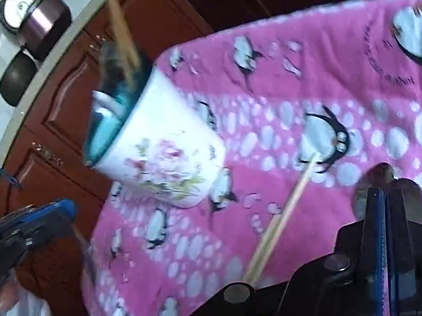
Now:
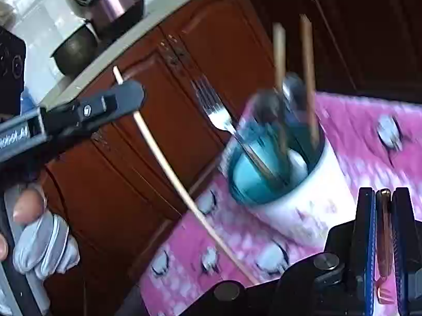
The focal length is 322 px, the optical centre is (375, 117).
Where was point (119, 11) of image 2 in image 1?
[47, 27]
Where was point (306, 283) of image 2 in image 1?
on the gripper
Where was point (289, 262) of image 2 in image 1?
[167, 228]
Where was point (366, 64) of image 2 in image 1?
hidden
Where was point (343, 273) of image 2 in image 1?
on the gripper
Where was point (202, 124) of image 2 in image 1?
hidden
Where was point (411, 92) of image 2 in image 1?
hidden
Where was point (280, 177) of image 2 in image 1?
hidden
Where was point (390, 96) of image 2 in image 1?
hidden
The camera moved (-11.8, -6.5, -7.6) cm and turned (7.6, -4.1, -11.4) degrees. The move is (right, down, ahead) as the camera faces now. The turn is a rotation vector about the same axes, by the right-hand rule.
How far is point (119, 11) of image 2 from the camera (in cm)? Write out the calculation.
Match in image 1: (47, 27)
Lens distortion: too large to triangulate
Depth ≈ 88.9 cm
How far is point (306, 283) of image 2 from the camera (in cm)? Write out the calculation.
Match in image 1: it moves with the camera, so can't triangulate
Depth ≈ 7.0 cm
